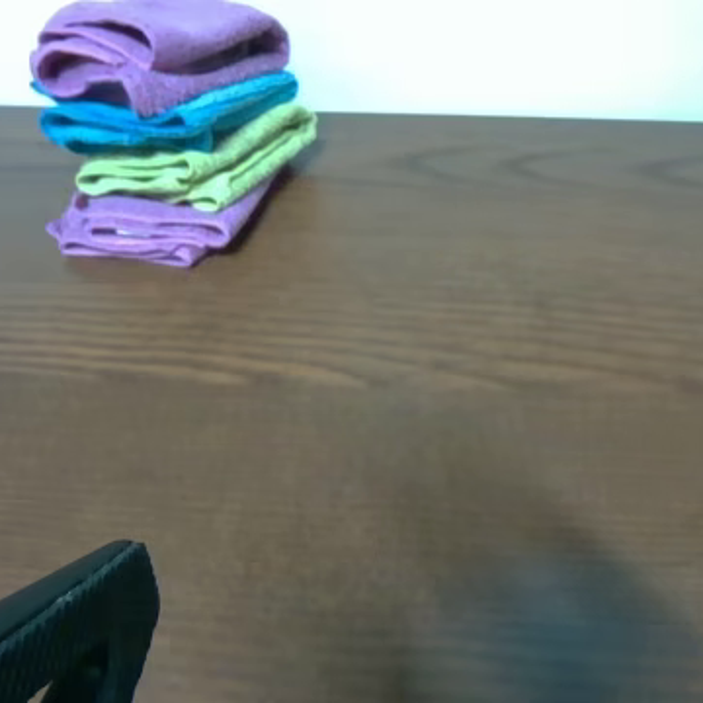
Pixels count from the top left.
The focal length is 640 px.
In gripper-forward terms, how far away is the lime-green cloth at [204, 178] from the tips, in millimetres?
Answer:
334 mm
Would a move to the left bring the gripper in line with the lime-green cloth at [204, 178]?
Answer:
yes
